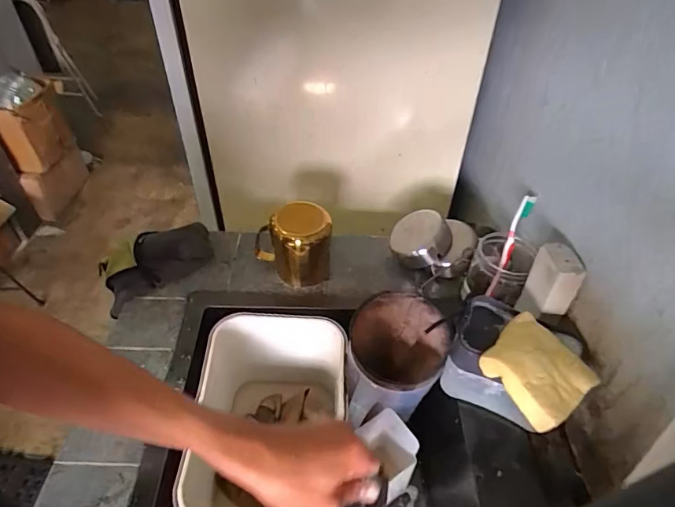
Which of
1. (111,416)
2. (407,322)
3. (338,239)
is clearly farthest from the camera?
(338,239)

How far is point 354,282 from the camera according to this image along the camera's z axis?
71.3cm

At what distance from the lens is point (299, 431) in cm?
38.0

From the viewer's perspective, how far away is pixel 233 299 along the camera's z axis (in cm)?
68.1

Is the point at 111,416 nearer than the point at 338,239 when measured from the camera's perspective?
Yes

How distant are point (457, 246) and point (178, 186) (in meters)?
2.15

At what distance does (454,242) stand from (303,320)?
0.28m

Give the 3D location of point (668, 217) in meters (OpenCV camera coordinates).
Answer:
(0.303, -0.033, 0.404)

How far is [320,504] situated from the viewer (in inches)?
14.04

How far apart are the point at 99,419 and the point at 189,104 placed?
0.59m

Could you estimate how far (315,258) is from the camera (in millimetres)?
699

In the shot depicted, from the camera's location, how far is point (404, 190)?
2.970ft

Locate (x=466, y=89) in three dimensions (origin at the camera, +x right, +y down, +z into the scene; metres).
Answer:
(0.223, -0.284, 0.766)

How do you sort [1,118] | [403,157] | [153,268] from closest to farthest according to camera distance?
[153,268] < [403,157] < [1,118]

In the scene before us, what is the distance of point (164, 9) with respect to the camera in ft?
2.21

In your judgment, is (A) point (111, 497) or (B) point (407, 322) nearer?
(A) point (111, 497)

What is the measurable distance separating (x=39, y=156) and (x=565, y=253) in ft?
7.77

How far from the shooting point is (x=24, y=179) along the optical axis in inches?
85.17

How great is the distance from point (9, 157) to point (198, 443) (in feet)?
7.73

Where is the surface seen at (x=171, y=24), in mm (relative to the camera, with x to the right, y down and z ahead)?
(-259, -356, 689)

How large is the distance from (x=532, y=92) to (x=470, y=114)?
0.380ft

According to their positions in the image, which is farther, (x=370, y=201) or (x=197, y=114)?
(x=370, y=201)

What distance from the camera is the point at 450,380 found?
55.7cm
